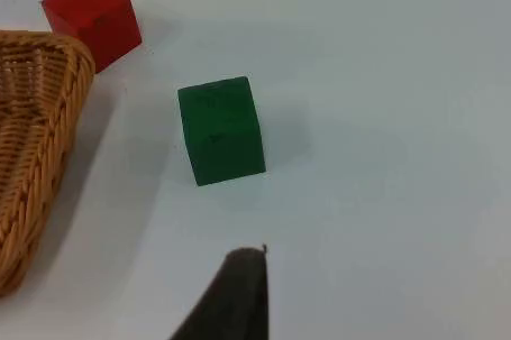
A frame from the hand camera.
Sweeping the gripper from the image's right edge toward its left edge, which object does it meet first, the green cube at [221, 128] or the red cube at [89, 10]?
The green cube.

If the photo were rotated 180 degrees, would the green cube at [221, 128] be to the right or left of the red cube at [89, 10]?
Left.

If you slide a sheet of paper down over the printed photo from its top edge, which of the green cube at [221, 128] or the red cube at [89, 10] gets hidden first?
The red cube.

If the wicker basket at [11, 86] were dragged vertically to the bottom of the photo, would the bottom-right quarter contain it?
No.

